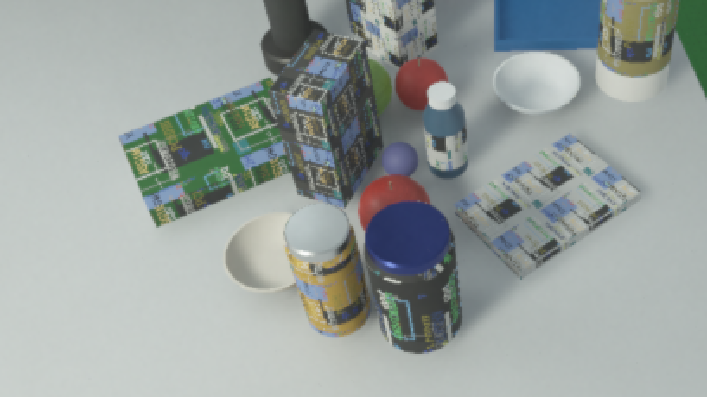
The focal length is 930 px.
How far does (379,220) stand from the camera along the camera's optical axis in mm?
858

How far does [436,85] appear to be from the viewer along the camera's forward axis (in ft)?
3.311

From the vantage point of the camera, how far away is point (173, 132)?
1.143m

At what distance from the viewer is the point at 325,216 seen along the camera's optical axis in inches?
34.51

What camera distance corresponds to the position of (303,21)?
118.0 centimetres

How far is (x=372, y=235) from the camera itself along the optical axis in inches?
33.37

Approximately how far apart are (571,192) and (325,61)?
0.304m

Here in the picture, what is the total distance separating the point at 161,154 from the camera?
3.678ft

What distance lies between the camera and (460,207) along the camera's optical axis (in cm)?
102.4

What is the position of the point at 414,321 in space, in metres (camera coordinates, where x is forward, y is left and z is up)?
(0.881, -0.058, -0.117)

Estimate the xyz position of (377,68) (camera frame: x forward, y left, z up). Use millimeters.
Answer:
(1114, -29, 156)

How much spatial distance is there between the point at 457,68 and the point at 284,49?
0.223m

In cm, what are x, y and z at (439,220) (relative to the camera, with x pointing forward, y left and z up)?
(84.8, -7.9, -2.0)

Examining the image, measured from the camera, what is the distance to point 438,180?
107.5cm
